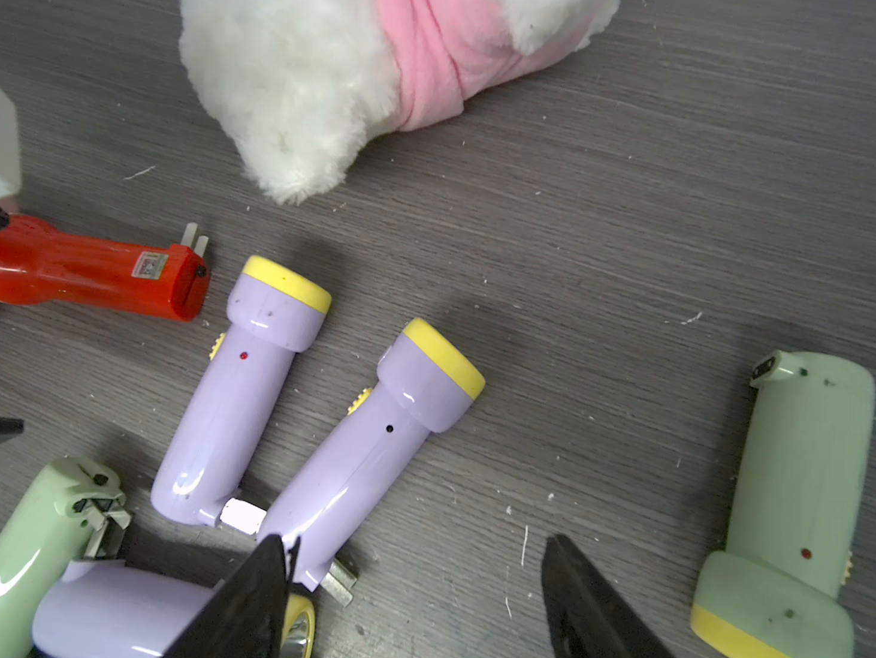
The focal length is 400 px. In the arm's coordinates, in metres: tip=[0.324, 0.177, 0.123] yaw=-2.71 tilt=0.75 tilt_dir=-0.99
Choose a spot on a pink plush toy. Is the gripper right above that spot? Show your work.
Pink plush toy: at (331, 54)
Where the gripper would land: (456, 497)
Error right in the image: about -0.041 m
Error up in the image: about 0.162 m
Image right, in the arm's axes = (cos(yaw), sin(yaw)) = (cos(-2.71), sin(-2.71)) = (-0.908, -0.418)
Image up, in the arm's axes = (-sin(yaw), cos(yaw)) = (0.418, -0.908)
Move = error right * image right + error up * image up = -0.041 * (-0.908, -0.418) + 0.162 * (0.418, -0.908) = (0.105, -0.130) m
New position = tip + move = (0.324, 0.177) + (0.105, -0.130) = (0.429, 0.047) m
Distance to move = sqrt(0.105^2 + (-0.130)^2) = 0.167 m
Lined up (within 0.02 m)? 0.167 >= 0.02, so no
